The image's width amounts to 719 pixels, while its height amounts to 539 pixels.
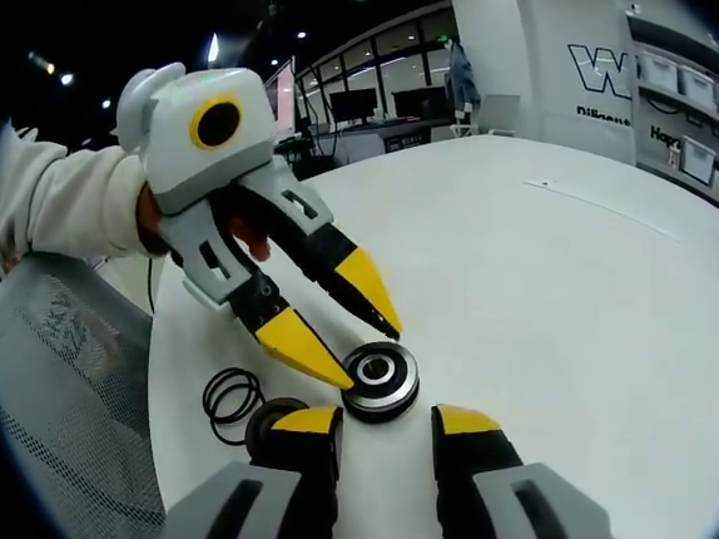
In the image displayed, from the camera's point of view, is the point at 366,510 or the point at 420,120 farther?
the point at 420,120

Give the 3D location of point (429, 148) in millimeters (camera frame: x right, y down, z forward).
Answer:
(201, -364, 717)

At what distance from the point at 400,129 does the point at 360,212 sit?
6.411 feet

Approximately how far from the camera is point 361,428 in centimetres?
11.8

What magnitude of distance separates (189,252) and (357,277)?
8.7 centimetres

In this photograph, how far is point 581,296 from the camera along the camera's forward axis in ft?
0.49

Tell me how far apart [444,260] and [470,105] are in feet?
7.78

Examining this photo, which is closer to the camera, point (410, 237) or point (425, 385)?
point (425, 385)

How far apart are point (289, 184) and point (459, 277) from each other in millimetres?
143

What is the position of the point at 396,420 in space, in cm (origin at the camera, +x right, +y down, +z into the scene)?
(1.8, 7.6, 11.8)

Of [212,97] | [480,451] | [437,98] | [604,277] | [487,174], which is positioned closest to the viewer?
[480,451]

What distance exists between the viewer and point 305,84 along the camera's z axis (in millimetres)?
4409

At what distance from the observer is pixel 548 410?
95 millimetres

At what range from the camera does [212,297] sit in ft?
0.36

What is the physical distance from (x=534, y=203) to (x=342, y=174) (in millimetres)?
422

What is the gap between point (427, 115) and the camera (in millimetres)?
2179

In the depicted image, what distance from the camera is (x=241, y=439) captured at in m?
0.12

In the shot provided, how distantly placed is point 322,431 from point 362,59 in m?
4.95

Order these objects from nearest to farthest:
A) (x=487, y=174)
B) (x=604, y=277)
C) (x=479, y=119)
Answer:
1. (x=604, y=277)
2. (x=487, y=174)
3. (x=479, y=119)

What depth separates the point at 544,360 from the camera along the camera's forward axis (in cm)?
12.0

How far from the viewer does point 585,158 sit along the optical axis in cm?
51.4

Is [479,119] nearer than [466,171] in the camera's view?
No

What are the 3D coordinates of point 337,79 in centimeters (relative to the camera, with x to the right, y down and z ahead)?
(-48.2, -358.3, 406.9)
